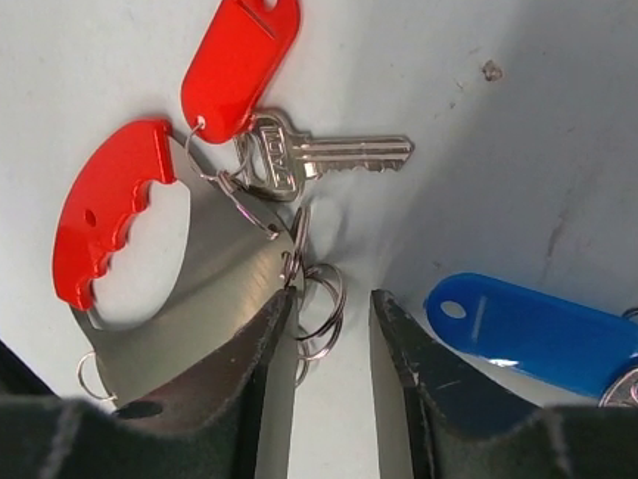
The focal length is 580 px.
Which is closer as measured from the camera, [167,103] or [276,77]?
[276,77]

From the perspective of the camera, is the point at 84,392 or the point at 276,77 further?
the point at 84,392

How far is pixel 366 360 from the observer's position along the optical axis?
0.534ft

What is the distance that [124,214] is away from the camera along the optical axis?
0.654ft

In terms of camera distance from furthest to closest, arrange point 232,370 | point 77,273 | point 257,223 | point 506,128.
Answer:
point 77,273, point 257,223, point 506,128, point 232,370

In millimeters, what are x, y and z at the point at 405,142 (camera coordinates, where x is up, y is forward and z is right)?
(22, 129, 20)

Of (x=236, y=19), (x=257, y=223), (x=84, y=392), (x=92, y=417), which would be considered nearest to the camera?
(x=92, y=417)

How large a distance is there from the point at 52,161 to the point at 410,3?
0.163m

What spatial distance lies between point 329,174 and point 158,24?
0.067 metres

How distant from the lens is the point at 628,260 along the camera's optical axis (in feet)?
0.361

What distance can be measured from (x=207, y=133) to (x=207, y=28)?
0.027 metres

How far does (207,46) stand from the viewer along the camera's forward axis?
149mm

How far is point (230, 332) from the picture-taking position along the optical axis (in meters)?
0.195

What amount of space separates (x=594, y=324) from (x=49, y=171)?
20.3 centimetres

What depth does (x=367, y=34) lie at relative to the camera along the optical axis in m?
0.126

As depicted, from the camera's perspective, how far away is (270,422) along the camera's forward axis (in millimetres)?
81

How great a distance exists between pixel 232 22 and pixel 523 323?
0.324ft

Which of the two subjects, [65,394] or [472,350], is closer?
[472,350]

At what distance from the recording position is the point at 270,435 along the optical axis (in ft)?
0.268

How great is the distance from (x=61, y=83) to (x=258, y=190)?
92 millimetres

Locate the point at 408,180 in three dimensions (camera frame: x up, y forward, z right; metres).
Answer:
(0.014, 0.133, 0.021)

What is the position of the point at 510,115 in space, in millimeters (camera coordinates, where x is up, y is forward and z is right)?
(25, 113, 38)

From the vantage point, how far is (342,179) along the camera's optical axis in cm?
14.4
